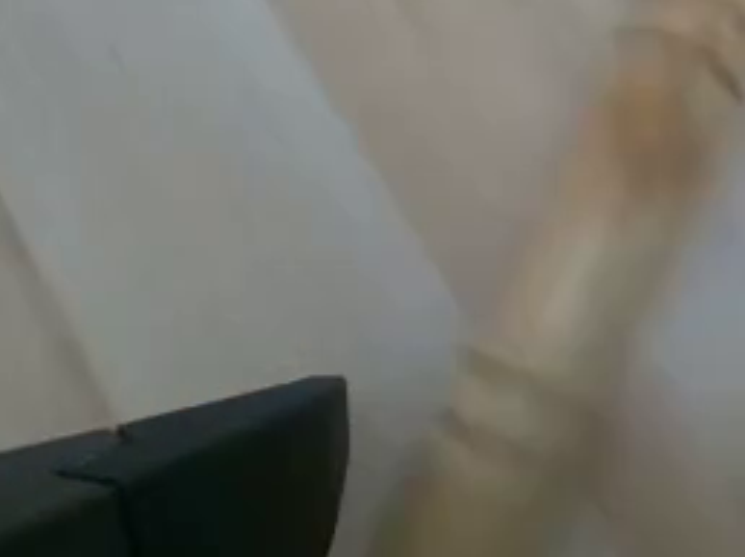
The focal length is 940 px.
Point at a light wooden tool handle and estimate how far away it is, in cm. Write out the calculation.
Position in the image: (506, 457)
Edges: (536, 236), (654, 290)
Span in pixels = sqrt((654 - 536)**2 + (290 - 236)**2) = 130 px
Actual span ~ 1.5 cm
Distance = focal length * actual span / span in pixels = 940 * 1.5 / 130 = 10.8 cm
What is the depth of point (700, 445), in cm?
11.2
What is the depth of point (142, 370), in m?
0.118
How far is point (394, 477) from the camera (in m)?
0.113
